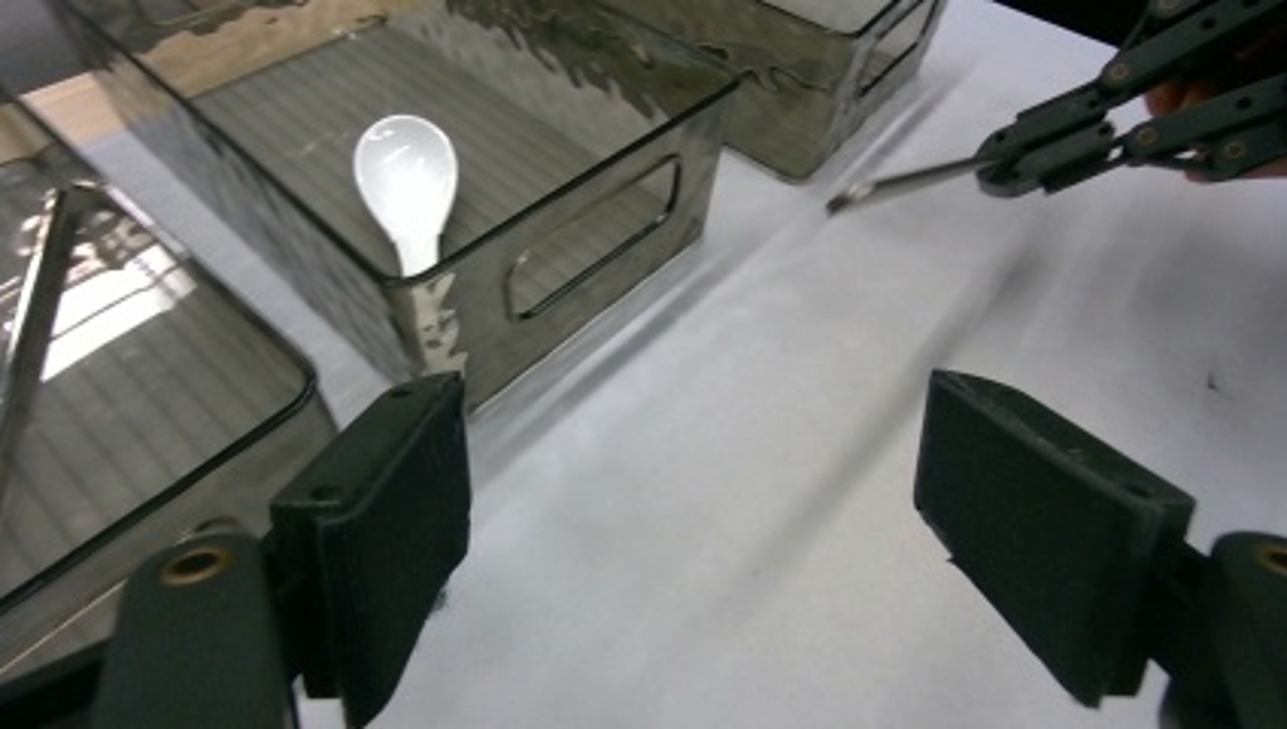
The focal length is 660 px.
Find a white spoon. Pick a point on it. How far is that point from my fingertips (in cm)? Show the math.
Where the fingertips would meet: pixel (699, 409), depth ≈ 11.4 cm
White spoon: pixel (405, 156), depth ≈ 28.6 cm
Forward = object depth − fingertip depth = 28.6 − 11.4 = 17.2 cm
Right of the fingertips ≈ -11.3 cm
Down from the fingertips ≈ -9.8 cm
Distance = √(forward² + right² + down²) = √(17.2² + (-11.3)² + (-9.8)²) = 22.8 cm
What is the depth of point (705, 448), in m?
0.237
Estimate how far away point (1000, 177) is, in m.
0.230
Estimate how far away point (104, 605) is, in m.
0.130
